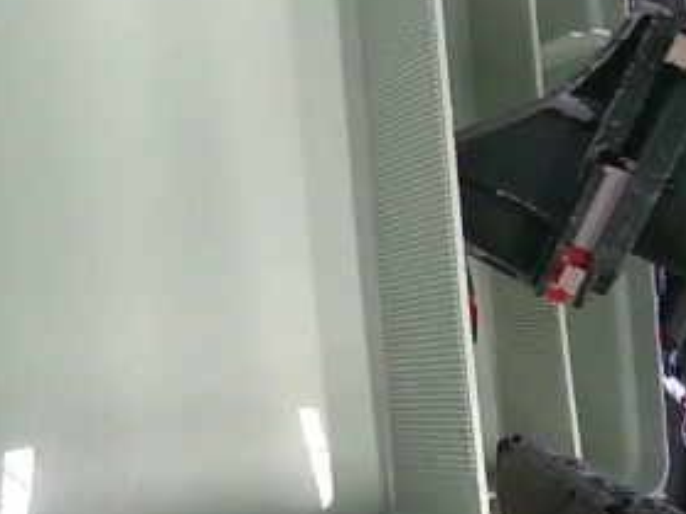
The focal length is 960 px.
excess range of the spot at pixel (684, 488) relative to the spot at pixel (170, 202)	43.9cm.
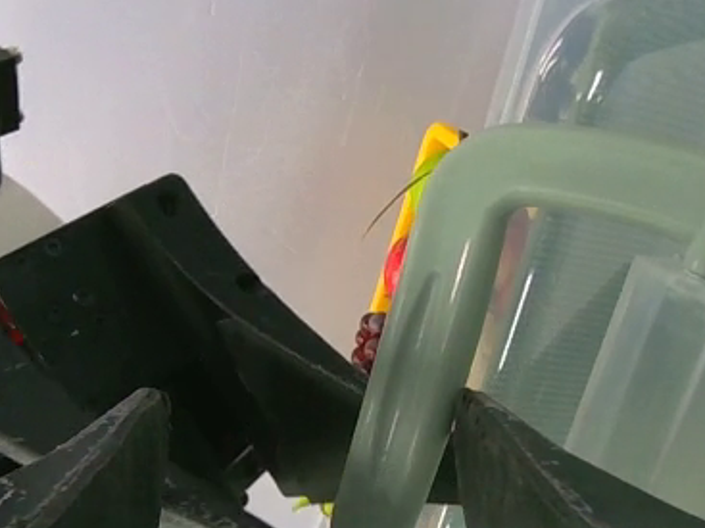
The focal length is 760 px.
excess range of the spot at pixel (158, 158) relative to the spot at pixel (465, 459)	52.4cm.
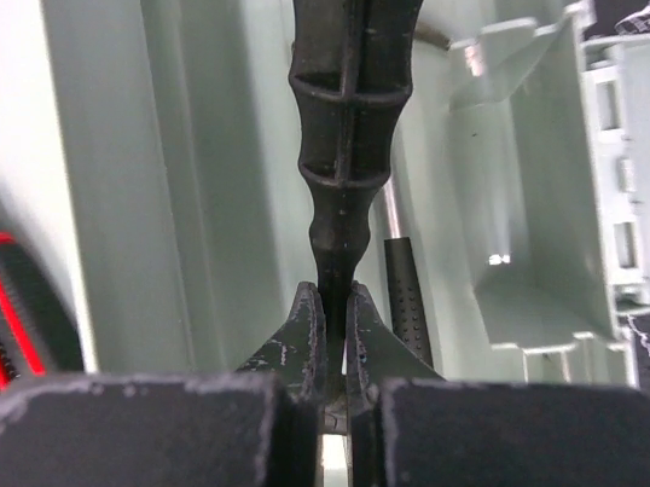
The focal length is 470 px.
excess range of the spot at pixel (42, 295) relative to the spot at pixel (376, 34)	8.3cm.
